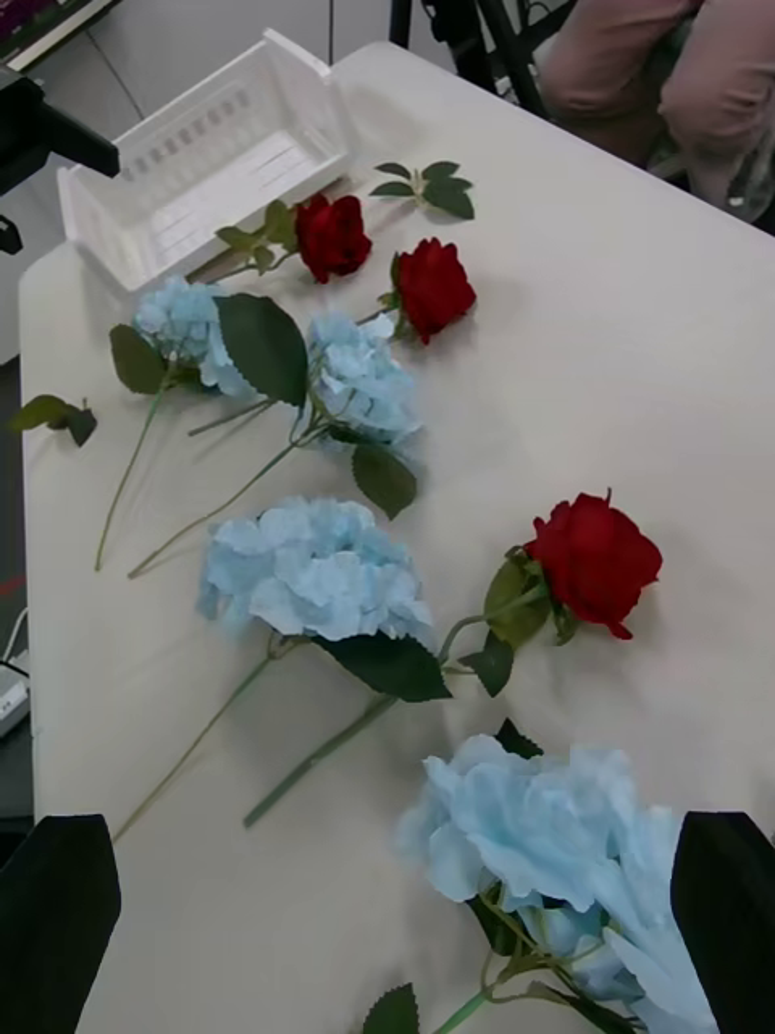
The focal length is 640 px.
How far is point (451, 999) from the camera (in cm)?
32.0
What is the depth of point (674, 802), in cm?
33.0
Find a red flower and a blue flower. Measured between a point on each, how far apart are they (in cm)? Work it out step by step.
Red flower: pixel (593, 558), depth ≈ 35.3 cm
Blue flower: pixel (330, 569), depth ≈ 38.8 cm
Gap across the image ≈ 14.9 cm
Depth gap = 38.8 - 35.3 = 3.5 cm
Distance = √(gap across the image² + depth gap²) = √(14.9² + 3.5²) = 15.3 cm
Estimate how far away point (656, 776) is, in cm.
33.9
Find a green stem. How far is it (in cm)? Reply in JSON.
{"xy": [372, 713], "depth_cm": 41.8}
